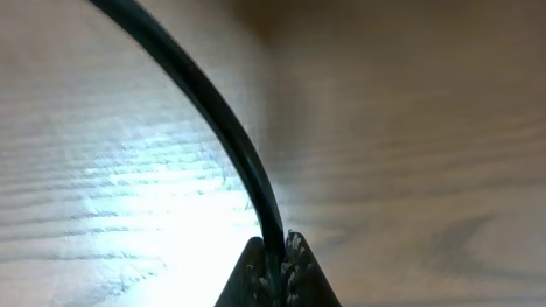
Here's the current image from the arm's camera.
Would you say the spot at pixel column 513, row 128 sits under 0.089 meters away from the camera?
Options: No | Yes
No

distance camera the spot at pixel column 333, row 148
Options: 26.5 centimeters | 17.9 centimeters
17.9 centimeters

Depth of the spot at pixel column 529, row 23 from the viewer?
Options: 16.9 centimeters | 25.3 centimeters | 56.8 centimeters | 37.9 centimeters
16.9 centimeters

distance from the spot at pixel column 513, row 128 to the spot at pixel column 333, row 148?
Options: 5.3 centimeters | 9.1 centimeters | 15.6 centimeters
9.1 centimeters

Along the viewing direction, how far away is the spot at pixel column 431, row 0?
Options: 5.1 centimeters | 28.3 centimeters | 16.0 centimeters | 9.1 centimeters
16.0 centimeters

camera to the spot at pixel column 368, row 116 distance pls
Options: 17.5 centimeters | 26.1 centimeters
17.5 centimeters

